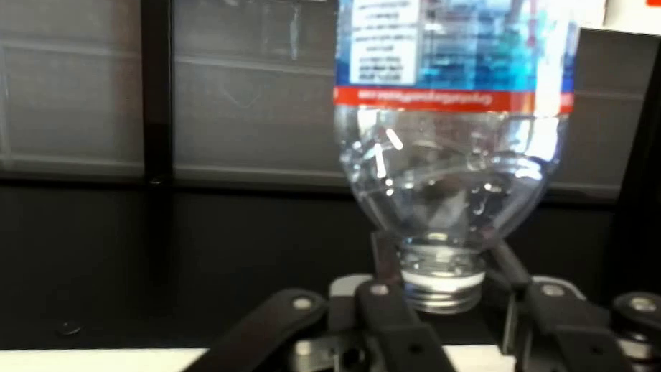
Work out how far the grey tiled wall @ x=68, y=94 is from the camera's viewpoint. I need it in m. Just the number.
0.490
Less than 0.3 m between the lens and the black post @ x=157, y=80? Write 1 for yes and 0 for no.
0
